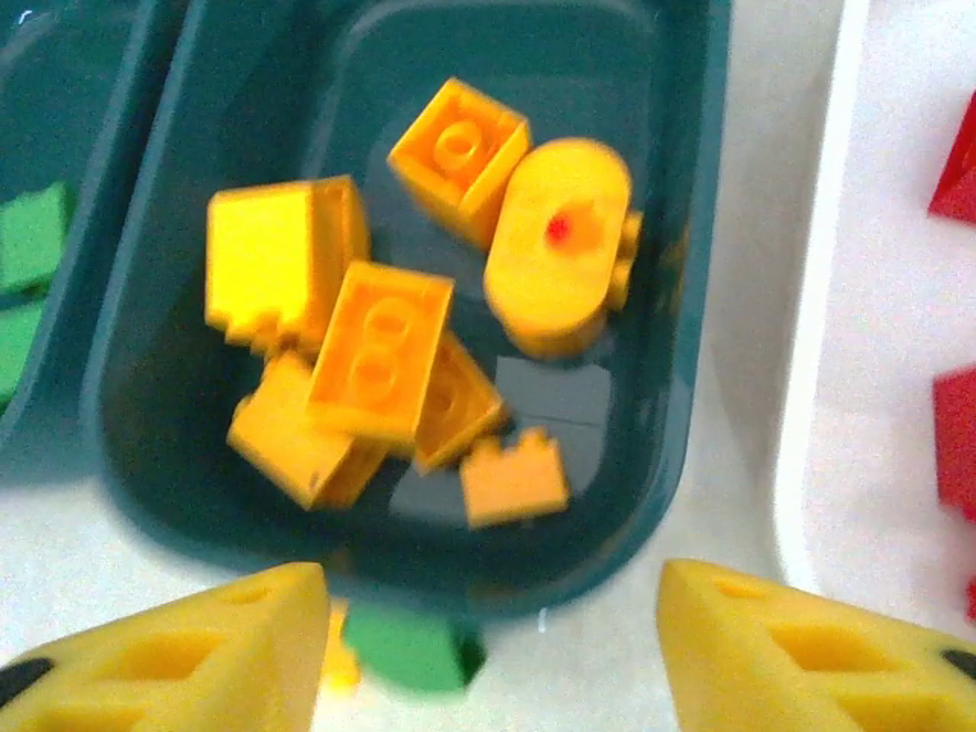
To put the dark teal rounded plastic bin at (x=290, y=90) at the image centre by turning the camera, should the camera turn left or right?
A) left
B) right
A) left
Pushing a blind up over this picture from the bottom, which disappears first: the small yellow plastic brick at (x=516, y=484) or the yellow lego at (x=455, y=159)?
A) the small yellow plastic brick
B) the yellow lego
A) the small yellow plastic brick
